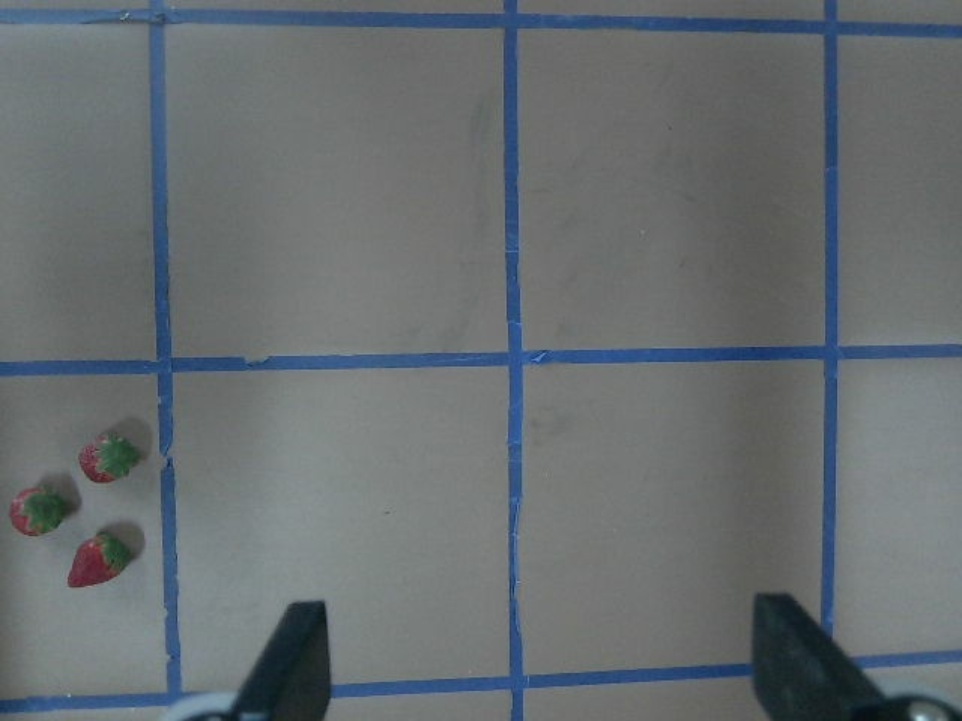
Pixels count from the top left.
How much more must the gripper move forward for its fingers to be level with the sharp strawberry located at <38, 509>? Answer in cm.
about 28.4cm

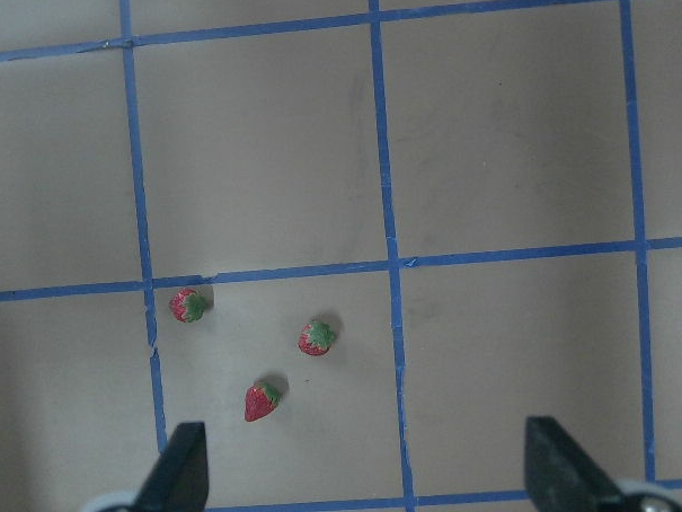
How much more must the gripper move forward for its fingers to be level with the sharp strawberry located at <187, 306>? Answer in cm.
about 33.2cm

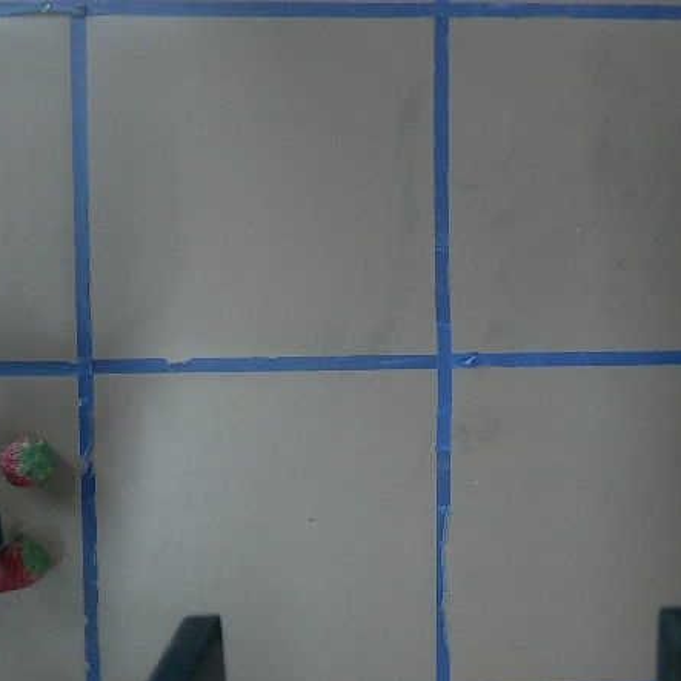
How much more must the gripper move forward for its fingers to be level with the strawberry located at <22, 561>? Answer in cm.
about 29.4cm

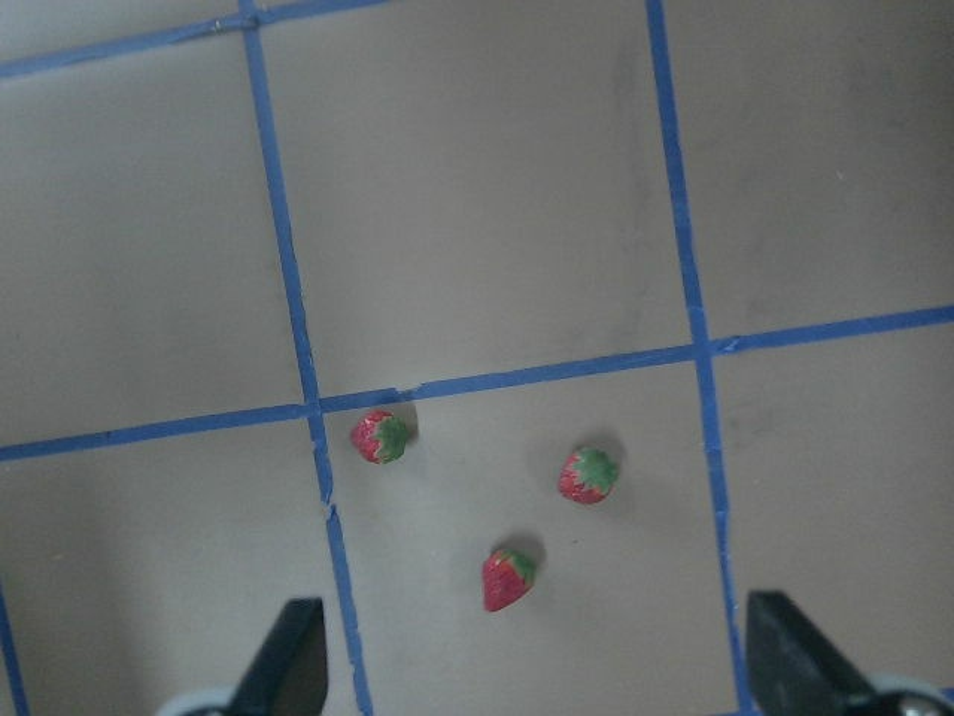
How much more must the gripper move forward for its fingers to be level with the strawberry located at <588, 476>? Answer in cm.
about 23.9cm

